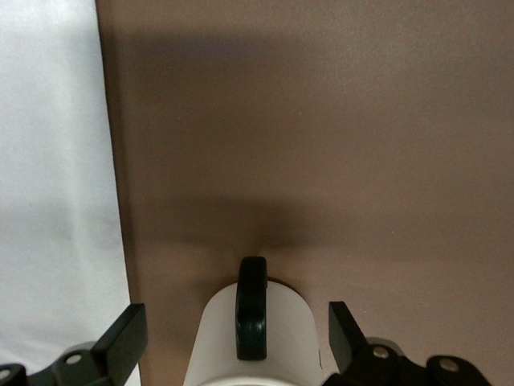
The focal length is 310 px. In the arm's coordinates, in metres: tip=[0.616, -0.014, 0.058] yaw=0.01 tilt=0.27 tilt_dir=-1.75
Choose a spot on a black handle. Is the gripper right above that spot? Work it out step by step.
Black handle: at (250, 297)
Where the gripper would land: (240, 293)
Gap right in the image ≈ 0.006 m
Gap up in the image ≈ -0.001 m
Image right, in the arm's axes = (cos(yaw), sin(yaw)) = (cos(0.01), sin(0.01)) = (1.000, 0.010)
Image up, in the arm's axes = (-sin(yaw), cos(yaw)) = (-0.010, 1.000)
Move = gap right × image right + gap up × image up = 0.006 × (1.000, 0.010) + (-0.001) × (-0.010, 1.000) = (0.006, -0.001) m
Goal = tip + move = (0.616, -0.014) + (0.006, -0.001) = (0.622, -0.015) m
Distance to move = √(0.006² + (-0.001)²) = 0.006 m
Lined up (within 0.02 m)? 0.006 < 0.02, so yes
